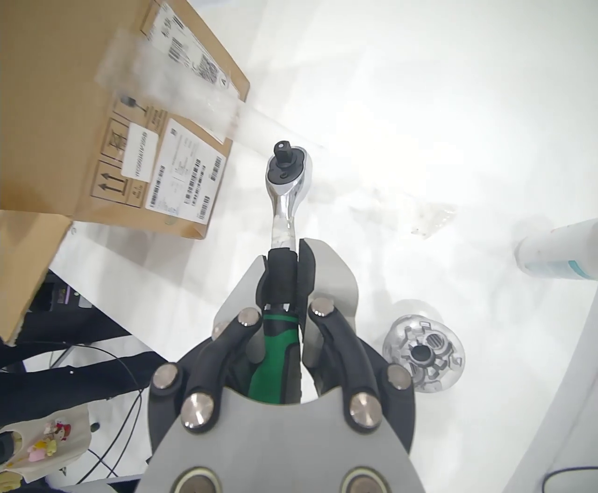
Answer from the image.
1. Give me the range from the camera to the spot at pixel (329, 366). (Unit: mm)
75 mm
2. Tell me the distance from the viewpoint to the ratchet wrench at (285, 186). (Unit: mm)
136 mm
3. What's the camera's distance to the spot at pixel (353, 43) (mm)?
257 mm
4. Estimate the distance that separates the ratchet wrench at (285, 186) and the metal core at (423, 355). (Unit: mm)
167 mm
